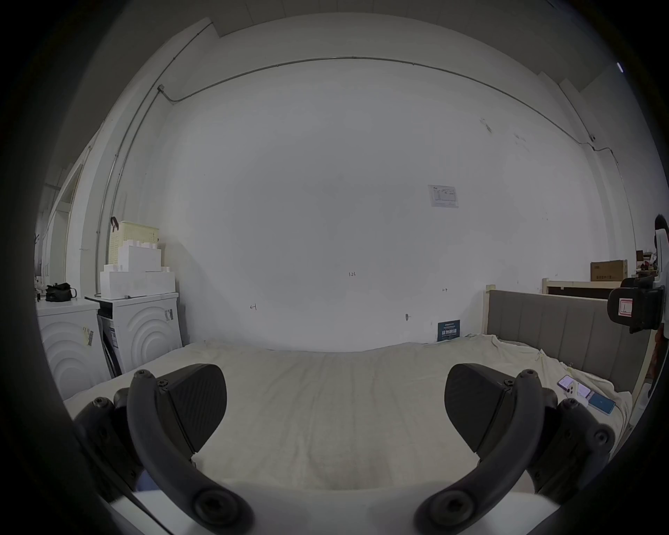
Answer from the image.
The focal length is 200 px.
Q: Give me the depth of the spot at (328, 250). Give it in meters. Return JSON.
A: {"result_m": 1.20}
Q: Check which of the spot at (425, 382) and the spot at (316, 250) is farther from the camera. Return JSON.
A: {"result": "spot at (316, 250)"}
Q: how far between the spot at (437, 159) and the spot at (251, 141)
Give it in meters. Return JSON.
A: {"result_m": 1.43}
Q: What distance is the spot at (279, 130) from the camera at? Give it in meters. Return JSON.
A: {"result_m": 1.25}
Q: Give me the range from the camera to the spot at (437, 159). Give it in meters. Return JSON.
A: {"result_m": 1.19}
